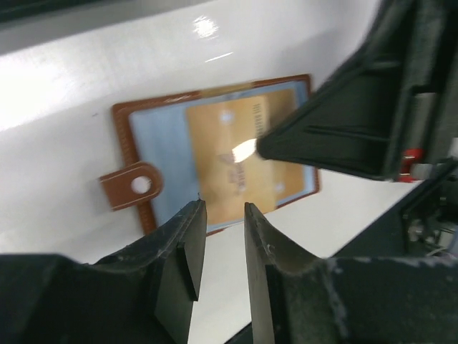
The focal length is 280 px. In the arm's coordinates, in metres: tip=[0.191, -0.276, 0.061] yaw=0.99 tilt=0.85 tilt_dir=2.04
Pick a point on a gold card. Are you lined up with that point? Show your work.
Gold card: pixel (234, 177)
Where the gripper would land if lowered straight down: (191, 187)
Offset right in the picture ≈ 0.032 m
Offset up in the picture ≈ 0.004 m
Picture right, in the arm's axes = (cos(yaw), sin(yaw)) = (cos(0.99), sin(0.99)) = (0.549, 0.836)
Picture up, in the arm's axes = (-sin(yaw), cos(yaw)) = (-0.836, 0.549)
Move = offset right × picture right + offset up × picture up = 0.032 × (0.549, 0.836) + 0.004 × (-0.836, 0.549) = (0.014, 0.029) m
Goal = tip + move = (0.191, -0.276) + (0.014, 0.029) = (0.205, -0.247) m
Length of the move = √(0.014² + 0.029²) = 0.032 m
Lined up (within 0.02 m)? 0.032 ≥ 0.02, so no
